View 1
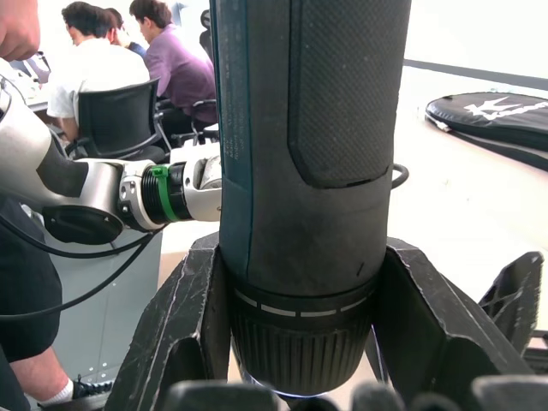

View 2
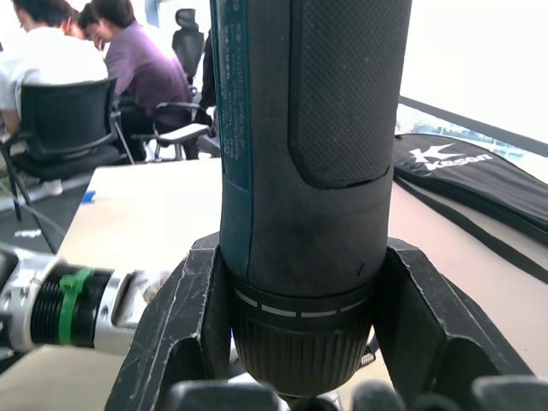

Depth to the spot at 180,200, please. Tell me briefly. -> Around 21.3 inches.
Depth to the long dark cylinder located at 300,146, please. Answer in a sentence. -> It's roughly 2.3 inches from the lens.
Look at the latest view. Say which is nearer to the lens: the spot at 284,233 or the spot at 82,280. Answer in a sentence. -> It looks like the spot at 284,233 is nearer.
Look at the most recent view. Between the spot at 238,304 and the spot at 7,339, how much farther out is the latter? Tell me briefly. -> Approximately 5.2 inches.
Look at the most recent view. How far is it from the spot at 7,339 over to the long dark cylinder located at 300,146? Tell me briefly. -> Close to 9.8 inches.
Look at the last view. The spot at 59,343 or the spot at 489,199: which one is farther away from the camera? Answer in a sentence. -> It would be the spot at 489,199.
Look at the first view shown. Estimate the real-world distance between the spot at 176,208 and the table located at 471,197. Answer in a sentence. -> The distance is about 14.5 inches.
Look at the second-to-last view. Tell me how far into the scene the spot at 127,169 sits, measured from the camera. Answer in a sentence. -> That's 11.9 inches.
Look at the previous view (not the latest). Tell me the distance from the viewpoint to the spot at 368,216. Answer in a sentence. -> It's about 2.6 inches away.
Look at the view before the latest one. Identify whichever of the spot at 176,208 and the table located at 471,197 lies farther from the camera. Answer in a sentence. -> I think the table located at 471,197.
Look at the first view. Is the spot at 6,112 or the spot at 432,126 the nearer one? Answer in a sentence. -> The nearer one is the spot at 6,112.
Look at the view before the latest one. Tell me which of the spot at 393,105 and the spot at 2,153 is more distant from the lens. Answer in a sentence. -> I think the spot at 2,153.
